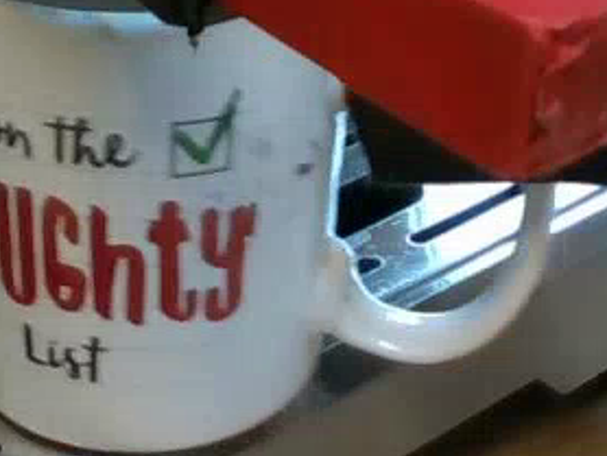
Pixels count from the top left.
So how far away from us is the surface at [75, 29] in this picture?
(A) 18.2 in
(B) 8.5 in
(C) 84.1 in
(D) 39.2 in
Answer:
(B) 8.5 in
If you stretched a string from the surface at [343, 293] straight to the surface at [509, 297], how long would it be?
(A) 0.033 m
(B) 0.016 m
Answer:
(A) 0.033 m
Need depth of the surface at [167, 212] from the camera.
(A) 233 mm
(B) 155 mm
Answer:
(A) 233 mm
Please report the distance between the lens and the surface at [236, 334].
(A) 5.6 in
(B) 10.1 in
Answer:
(B) 10.1 in
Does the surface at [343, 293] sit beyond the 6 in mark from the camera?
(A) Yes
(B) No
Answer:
(A) Yes
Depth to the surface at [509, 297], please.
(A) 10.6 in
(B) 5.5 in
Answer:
(A) 10.6 in
